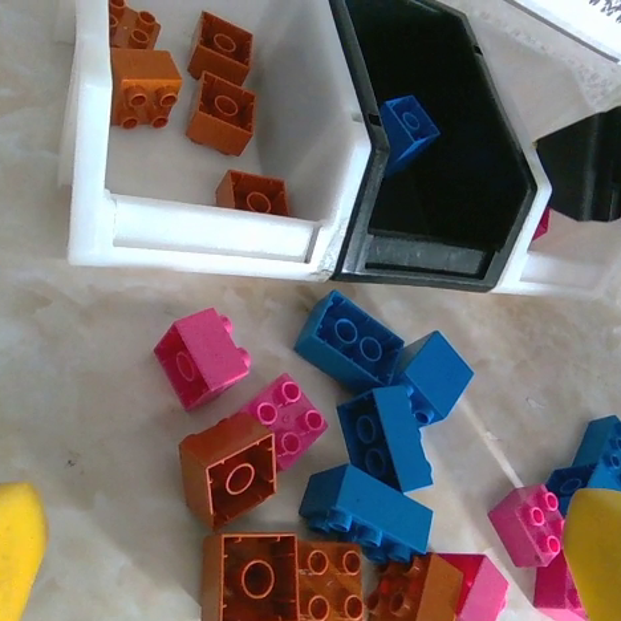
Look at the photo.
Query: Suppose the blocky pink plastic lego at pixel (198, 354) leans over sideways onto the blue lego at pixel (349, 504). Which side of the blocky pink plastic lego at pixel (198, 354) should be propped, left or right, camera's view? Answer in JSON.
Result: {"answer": "right"}
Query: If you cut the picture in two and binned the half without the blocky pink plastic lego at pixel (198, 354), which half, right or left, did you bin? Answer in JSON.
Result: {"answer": "right"}
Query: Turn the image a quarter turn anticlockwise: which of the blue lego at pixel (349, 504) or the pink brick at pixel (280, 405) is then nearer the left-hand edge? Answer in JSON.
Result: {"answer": "the pink brick"}
